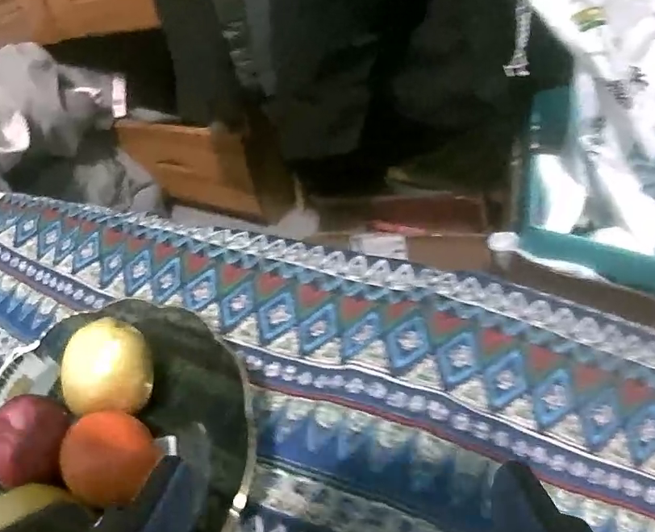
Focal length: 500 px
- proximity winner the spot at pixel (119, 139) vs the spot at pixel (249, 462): The spot at pixel (249, 462)
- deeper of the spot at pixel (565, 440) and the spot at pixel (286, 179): The spot at pixel (286, 179)
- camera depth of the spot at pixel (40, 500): 24.9 centimetres
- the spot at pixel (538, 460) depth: 27.2 centimetres
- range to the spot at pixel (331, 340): 34.8 centimetres
